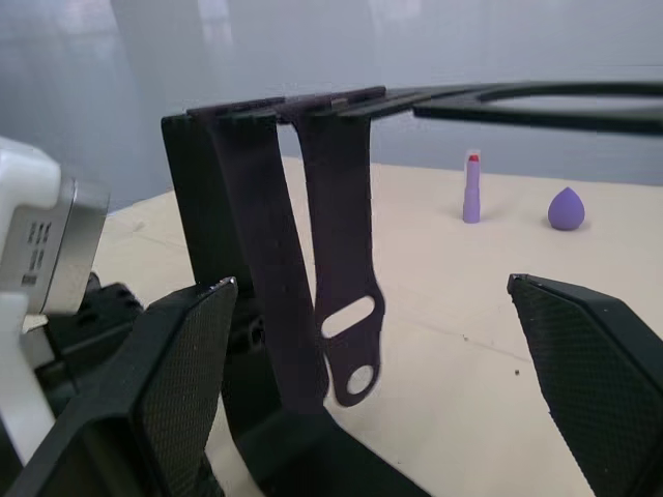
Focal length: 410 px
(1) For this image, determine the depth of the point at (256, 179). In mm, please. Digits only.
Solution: 111
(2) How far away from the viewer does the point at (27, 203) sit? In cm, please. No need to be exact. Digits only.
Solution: 9
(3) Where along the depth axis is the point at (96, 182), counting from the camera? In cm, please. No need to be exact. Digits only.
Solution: 11
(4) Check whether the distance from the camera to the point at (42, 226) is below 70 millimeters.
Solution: Nope
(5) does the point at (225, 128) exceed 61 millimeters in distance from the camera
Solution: Yep
